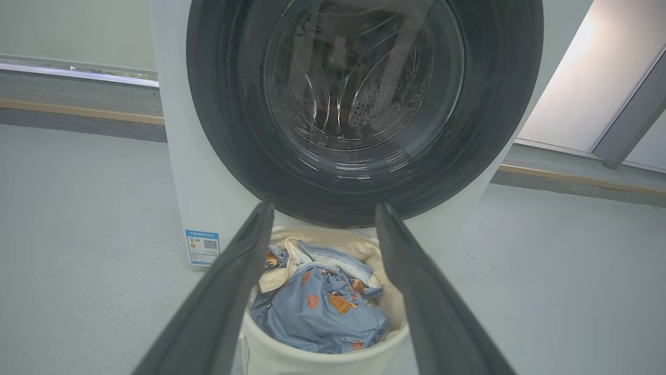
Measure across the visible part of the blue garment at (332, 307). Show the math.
Real size ≈ 17.5 cm
Opposite edges: (285, 284), (384, 333)
Size in the image = √((384 - 285)² + (333 - 284)²) = 110 px
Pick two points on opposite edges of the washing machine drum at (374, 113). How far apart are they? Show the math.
Real size ≈ 48.0 cm
Opposite edges: (197, 113), (523, 113)
Size in the image = 523 - 197 = 326 px
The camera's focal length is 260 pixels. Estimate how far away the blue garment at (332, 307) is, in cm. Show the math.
Distance from the camera = focal length × real size / size in the image = 260 × 17.5 / 110 = 41.4 cm
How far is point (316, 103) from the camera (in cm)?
44.2
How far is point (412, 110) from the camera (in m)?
0.438
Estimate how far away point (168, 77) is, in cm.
37.3
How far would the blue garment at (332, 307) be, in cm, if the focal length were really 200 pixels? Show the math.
Distance from the camera = focal length × real size / size in the image = 200 × 17.5 / 110 = 31.8 cm
